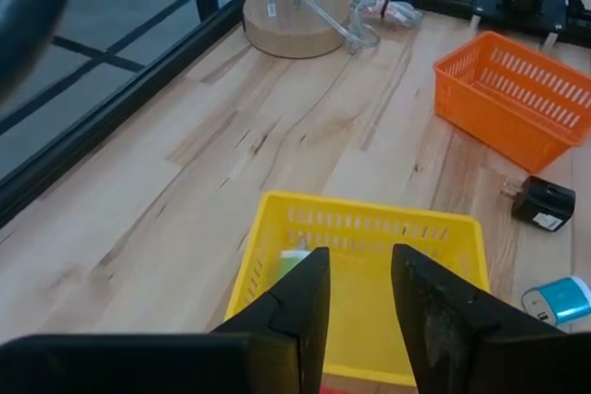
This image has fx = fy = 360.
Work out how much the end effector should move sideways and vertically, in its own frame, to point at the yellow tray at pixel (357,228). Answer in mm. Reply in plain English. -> To center the yellow tray at pixel (357,228) on the tool axis, the gripper moves 8mm right and 54mm down.
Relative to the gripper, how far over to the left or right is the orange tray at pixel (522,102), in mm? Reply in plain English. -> Relative to the jaws, the side-to-side position of the orange tray at pixel (522,102) is 210mm right.
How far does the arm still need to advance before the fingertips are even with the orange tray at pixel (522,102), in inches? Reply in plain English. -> The remaining forward travel before the fingers are even with the orange tray at pixel (522,102) is 12.8in.
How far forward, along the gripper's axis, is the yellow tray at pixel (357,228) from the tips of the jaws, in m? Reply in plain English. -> Ignoring sideways offset, the yellow tray at pixel (357,228) is ahead of the fingertips along the approach axis by 0.145m.
